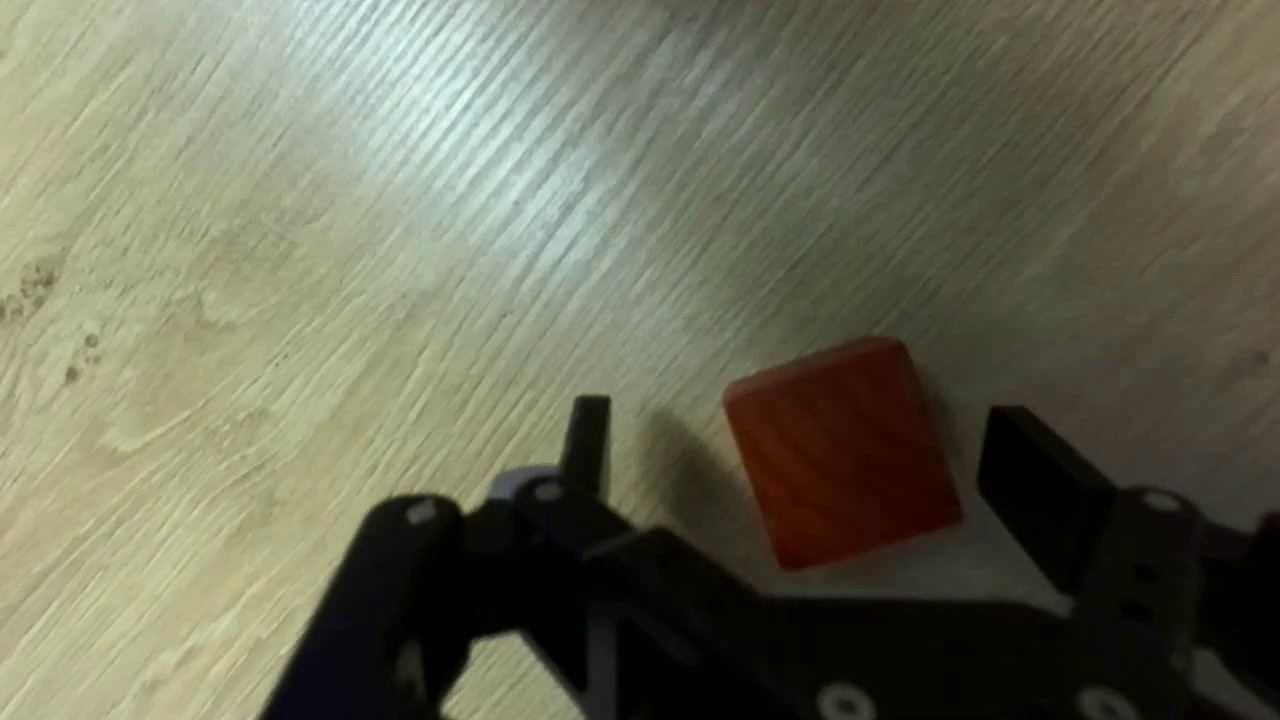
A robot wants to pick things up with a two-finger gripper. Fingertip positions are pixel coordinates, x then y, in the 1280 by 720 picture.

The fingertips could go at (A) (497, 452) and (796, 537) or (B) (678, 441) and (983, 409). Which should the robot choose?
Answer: B

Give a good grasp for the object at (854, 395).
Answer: [[709, 482], [961, 404]]

